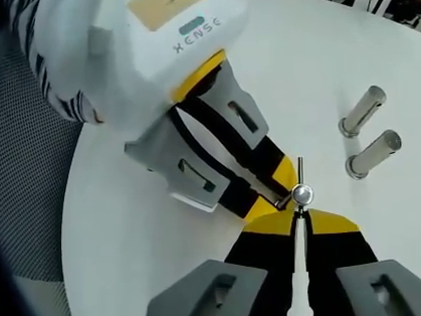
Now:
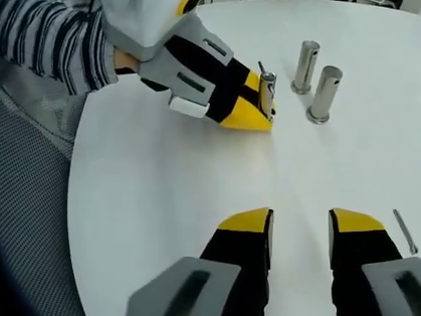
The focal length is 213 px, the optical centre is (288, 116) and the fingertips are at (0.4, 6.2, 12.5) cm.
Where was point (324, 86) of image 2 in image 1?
[376, 146]
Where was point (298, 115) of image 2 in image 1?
[339, 162]
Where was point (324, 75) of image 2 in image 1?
[381, 138]
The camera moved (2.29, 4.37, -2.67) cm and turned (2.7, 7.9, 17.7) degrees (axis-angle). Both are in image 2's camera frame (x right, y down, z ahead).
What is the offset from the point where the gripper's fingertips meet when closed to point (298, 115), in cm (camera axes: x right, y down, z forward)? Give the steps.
Match in image 1: (339, 162)
Lens distortion: small
With the camera's turn undone = (339, 162) rotated by (-2.7, -7.9, -17.7) degrees = (322, 158)
Parallax in y = 158 - 115 = 43 px
Pixels from centre = 158 - 116 = 42 px
Depth = (focal length · move down - pixels from centre · move ahead) / parallax = (213 · 4.37 - 42 · (-2.67)) / 43 = (930.81 - (-112.14)) / 43 = 1042.95 / 43 = 24.3 cm
Right of the camera = (x - centre x) · depth / focal length = (298 - 288) · 24.3 / 213 = 1.1 cm
Down from the camera = (y - centre y) · depth / focal length = (115 - 116) · 24.3 / 213 = -0.1 cm
Offset = (right, down, depth) - fingertips = (1.1, -0.1, 24.3) - (0.4, 6.2, 12.5) = (0.7, -6.3, 11.8) cm
Between the fingers? no
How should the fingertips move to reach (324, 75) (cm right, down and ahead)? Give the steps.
Match in image 1: (381, 138)
Lens distortion: small
With the camera's turn undone = (381, 138) rotated by (-2.7, -7.9, -17.7) degrees = (352, 123)
Parallax in y = 123 - 75 = 48 px
Pixels from centre = 123 - 116 = 7 px
Depth = (focal length · move down - pixels from centre · move ahead) / parallax = (213 · 4.37 - 7 · (-2.67)) / 48 = (930.81 - (-18.69)) / 48 = 949.5 / 48 = 19.8 cm
Right of the camera = (x - centre x) · depth / focal length = (324 - 288) · 19.8 / 213 = 3.3 cm
Down from the camera = (y - centre y) · depth / focal length = (75 - 116) · 19.8 / 213 = -3.8 cm
Offset = (right, down, depth) - fingertips = (3.3, -3.8, 19.8) - (0.4, 6.2, 12.5) = (2.9, -10.0, 7.3) cm
Between the fingers? no
